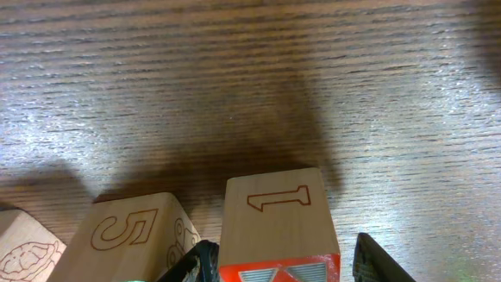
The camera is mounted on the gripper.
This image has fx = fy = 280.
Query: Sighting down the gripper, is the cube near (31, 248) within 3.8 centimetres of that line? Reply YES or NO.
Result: NO
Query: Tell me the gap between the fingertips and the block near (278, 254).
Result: The fingertips are 0.026 metres from the block near (278, 254).
